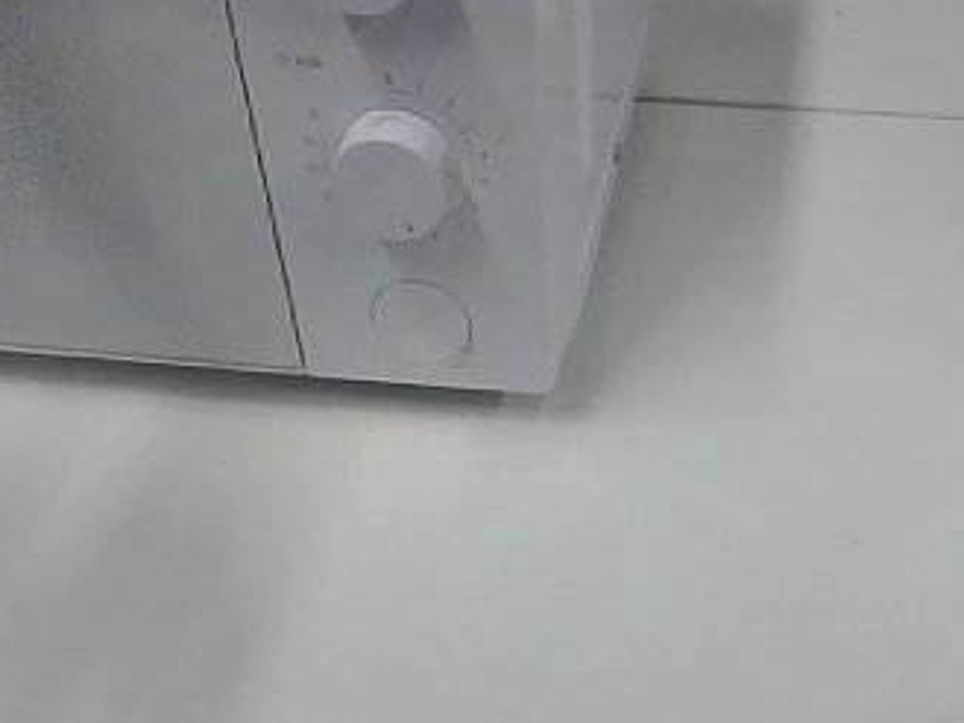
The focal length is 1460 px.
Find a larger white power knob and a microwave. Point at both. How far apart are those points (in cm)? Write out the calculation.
Larger white power knob: pixel (399, 185), depth ~ 45.2 cm
Microwave: pixel (294, 147), depth ~ 46.4 cm
Difference in the image plane ~ 3.8 cm
Depth difference = 46.4 - 45.2 = 1.2 cm
Total distance = sqrt(difference in the image plane**2 + depth difference**2) = sqrt(3.8**2 + 1.2**2) = 4.0 cm
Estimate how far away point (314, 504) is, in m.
0.508
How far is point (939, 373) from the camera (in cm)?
54.5
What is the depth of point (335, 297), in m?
0.506
